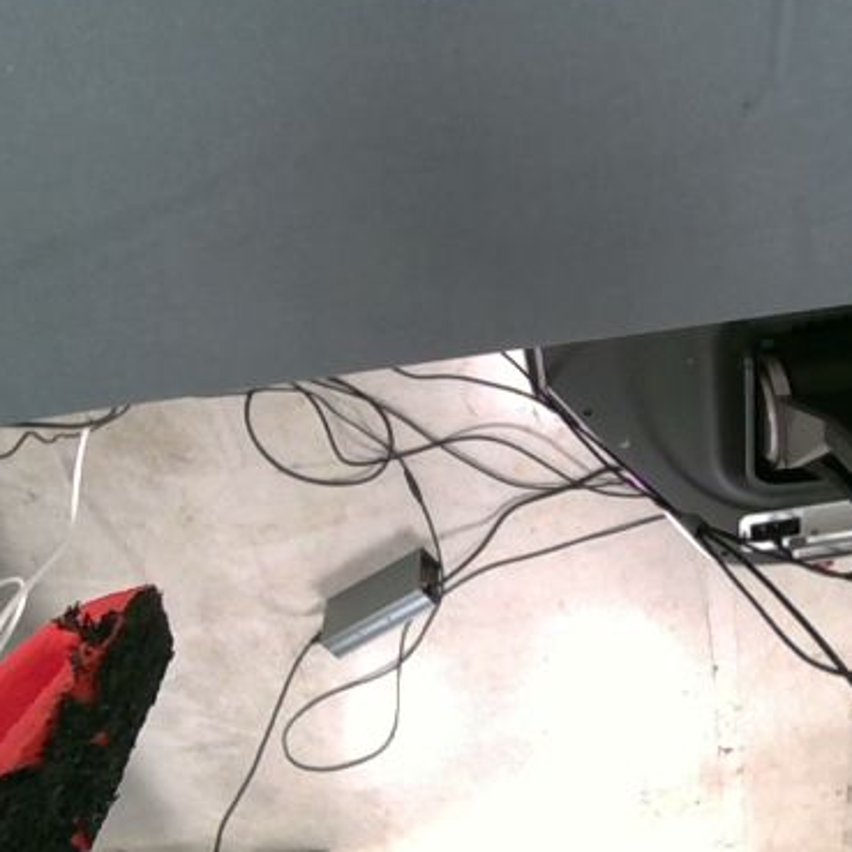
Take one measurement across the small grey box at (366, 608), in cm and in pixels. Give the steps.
Real span ~ 23.9 cm
Opposite edges: (322, 633), (437, 570)
Apparent span = sqrt((437 - 322)**2 + (633 - 570)**2) = 131 px
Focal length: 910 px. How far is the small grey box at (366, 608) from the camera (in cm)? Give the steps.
Depth = focal length * real span / apparent span = 910 * 23.9 / 131 = 166.0 cm
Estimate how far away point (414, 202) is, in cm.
26.1
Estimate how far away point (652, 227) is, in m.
0.270
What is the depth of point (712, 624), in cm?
172.6
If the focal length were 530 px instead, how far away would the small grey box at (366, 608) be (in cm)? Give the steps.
Depth = focal length * real span / apparent span = 530 * 23.9 / 131 = 96.7 cm
